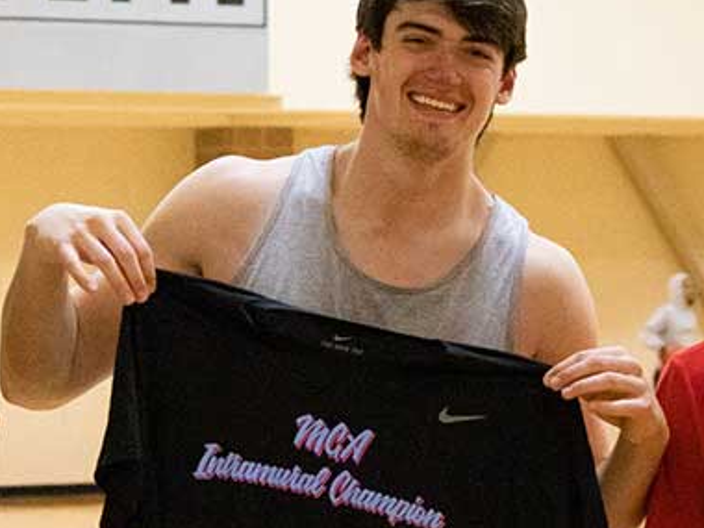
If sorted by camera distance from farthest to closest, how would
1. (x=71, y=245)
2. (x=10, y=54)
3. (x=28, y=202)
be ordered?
1. (x=28, y=202)
2. (x=10, y=54)
3. (x=71, y=245)

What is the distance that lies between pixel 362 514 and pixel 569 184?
55.6 ft

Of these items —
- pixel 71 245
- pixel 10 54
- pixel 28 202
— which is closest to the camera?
pixel 71 245

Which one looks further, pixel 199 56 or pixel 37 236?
pixel 199 56

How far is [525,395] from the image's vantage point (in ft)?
13.3

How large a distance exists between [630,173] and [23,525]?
24.0 ft

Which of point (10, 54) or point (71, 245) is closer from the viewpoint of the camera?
point (71, 245)

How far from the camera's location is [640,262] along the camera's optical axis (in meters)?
21.1

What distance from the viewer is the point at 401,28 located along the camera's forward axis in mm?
3893

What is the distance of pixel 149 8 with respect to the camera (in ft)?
53.1

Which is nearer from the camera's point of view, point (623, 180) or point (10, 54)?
point (10, 54)

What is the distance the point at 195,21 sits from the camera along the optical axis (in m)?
16.3

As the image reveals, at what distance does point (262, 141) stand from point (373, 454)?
14733 mm

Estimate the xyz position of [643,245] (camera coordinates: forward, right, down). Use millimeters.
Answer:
(21144, 2954, -188)

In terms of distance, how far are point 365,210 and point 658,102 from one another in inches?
552

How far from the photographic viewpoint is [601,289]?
20.9m

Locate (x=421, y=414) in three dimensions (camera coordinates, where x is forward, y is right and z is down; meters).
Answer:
(4.07, 0.14, 0.29)

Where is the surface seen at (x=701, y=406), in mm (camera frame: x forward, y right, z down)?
(4044, 676, 276)

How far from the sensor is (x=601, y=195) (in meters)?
20.9

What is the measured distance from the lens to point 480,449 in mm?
4065

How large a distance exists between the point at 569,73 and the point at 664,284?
4.36 metres

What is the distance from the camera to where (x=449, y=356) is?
4012 mm

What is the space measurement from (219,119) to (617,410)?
14477 millimetres
